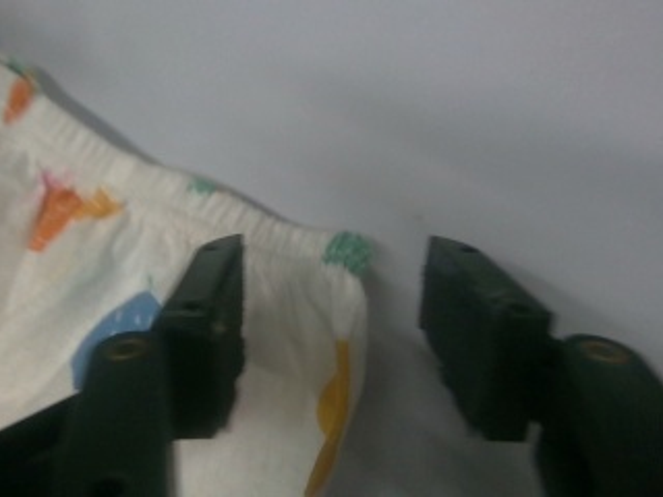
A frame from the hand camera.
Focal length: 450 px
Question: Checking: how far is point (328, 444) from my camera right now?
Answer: 91 mm

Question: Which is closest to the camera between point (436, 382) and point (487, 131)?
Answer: point (436, 382)

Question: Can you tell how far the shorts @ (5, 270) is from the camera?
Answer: 132 mm

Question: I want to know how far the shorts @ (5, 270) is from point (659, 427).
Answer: 161 mm

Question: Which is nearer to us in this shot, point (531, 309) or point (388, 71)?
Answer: point (531, 309)

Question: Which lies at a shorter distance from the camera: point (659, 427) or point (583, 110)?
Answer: point (659, 427)

